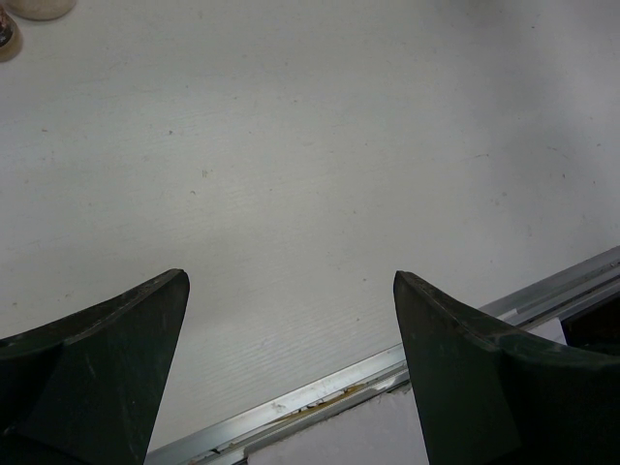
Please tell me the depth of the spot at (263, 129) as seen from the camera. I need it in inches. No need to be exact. 14 inches.
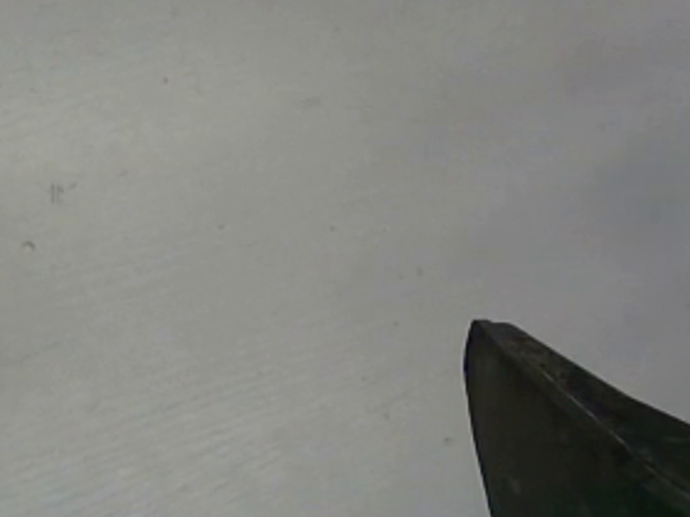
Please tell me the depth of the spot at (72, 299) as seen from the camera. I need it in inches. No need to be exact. 12 inches.
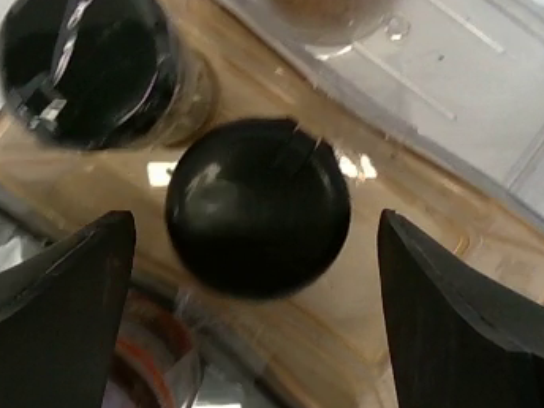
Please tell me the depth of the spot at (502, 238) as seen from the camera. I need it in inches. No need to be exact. 8 inches.
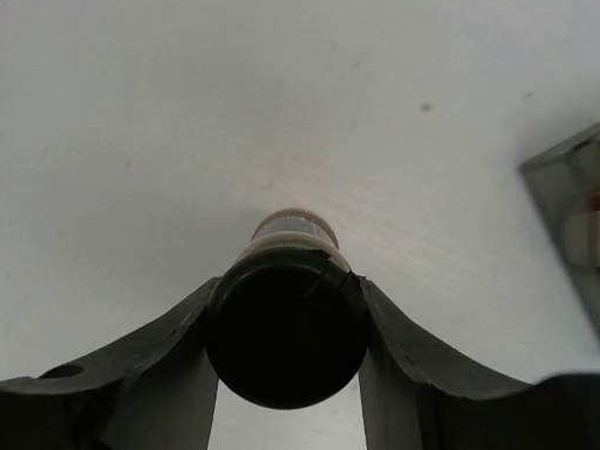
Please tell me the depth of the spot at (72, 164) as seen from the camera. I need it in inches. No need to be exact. 12 inches.
